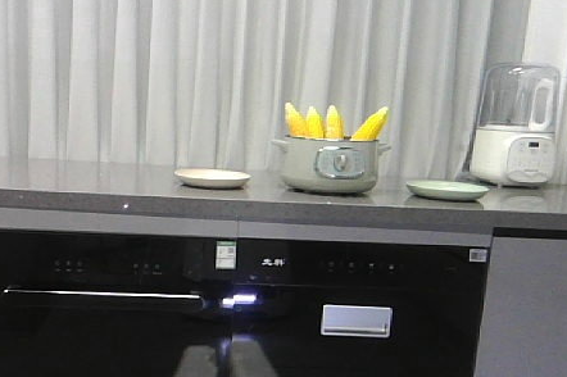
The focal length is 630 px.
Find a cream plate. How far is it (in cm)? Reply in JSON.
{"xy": [200, 177], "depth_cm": 164.9}
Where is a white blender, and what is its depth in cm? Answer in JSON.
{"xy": [513, 144], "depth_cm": 183.1}
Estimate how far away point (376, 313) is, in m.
1.49
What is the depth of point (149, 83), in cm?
196.3
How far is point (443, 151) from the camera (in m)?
2.04
